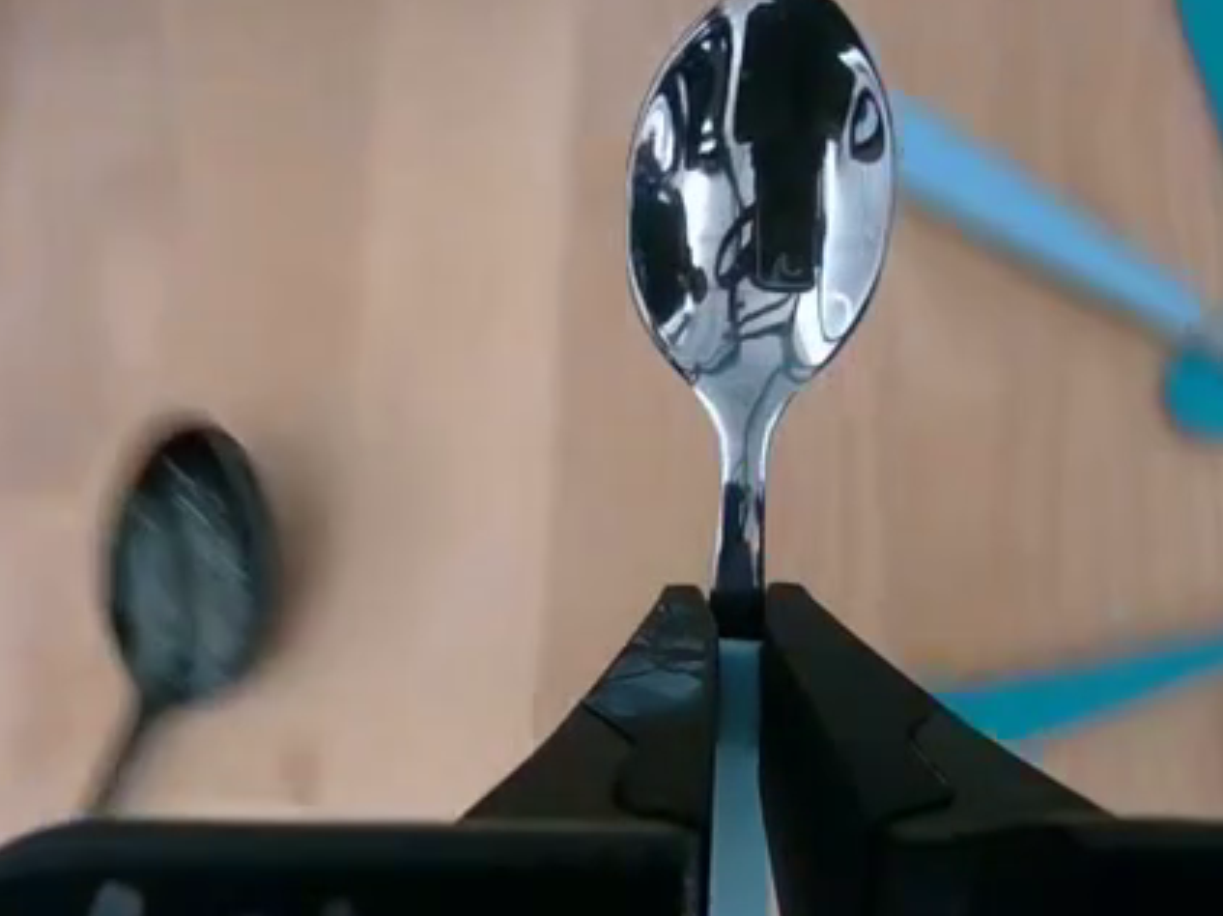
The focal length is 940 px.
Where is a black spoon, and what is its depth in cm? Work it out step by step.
Location: (192, 563)
Edges: (112, 615), (268, 627)
Size in pixels = √((268 − 112)² + (627 − 615)²) = 156 px
Physical size ≈ 3.2 cm
Depth = focal length × physical size / size in pixels = 940 × 3.2 / 156 = 19.3 cm
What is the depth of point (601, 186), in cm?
20.6
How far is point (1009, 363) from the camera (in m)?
0.192
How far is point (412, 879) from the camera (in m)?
0.035
